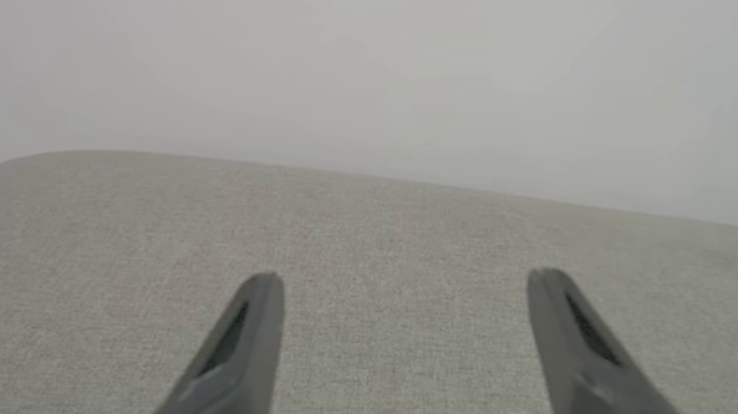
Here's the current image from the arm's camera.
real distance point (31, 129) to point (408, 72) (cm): 40
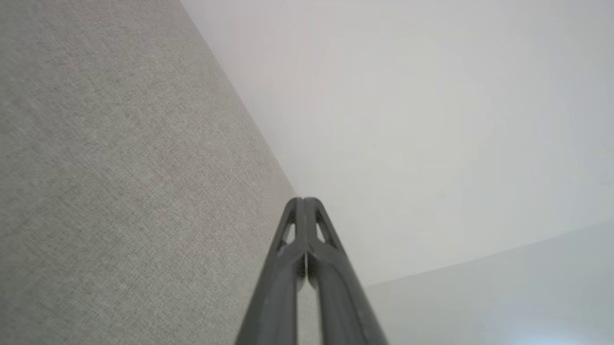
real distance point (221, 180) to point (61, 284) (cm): 16
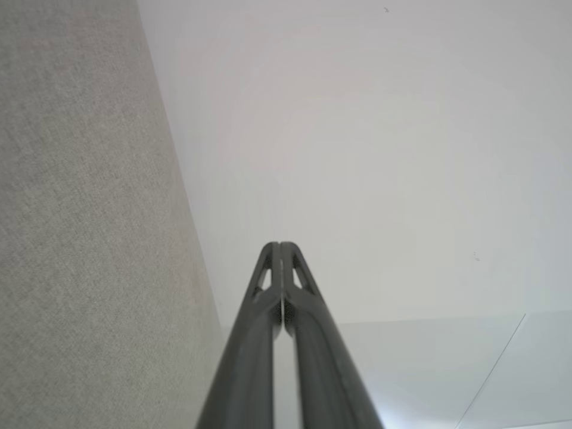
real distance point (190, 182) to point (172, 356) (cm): 37
